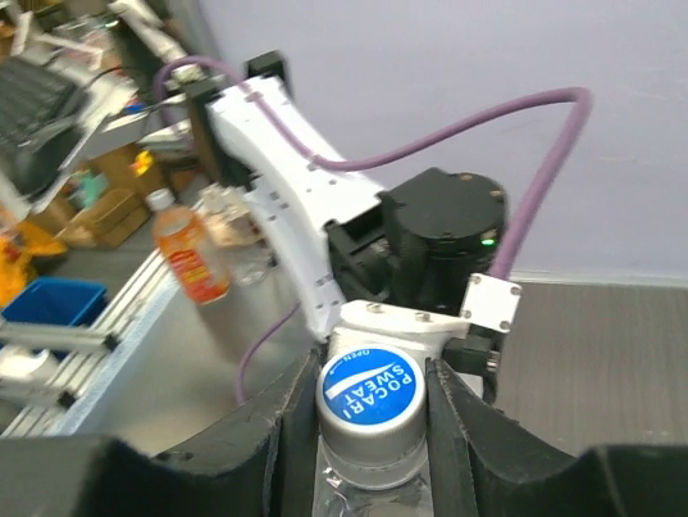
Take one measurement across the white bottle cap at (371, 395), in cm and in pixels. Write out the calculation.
Actual span ~ 4.1 cm
Edges: (371, 345), (371, 488)
Span in the image = 488 - 345 = 143 px
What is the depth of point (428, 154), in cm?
75.2
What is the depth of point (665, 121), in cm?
62.9
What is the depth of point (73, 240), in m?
2.581
